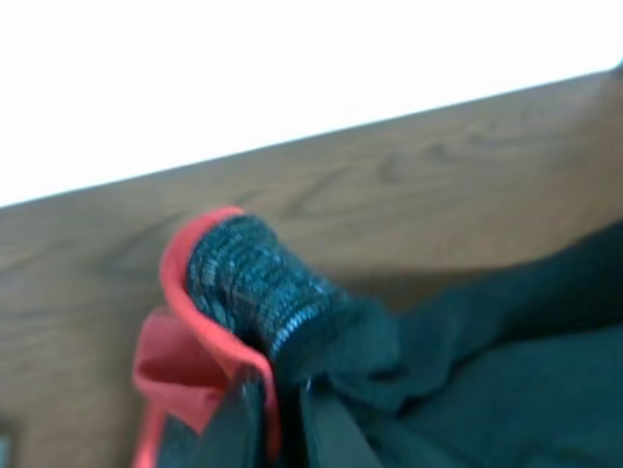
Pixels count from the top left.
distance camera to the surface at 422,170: 59.3 cm
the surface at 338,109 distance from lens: 57.8 cm
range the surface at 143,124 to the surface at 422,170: 34.0 cm
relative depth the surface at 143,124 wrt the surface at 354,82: -10.3 cm
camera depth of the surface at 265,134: 54.8 cm
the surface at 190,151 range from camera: 50.9 cm
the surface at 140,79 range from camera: 41.3 cm
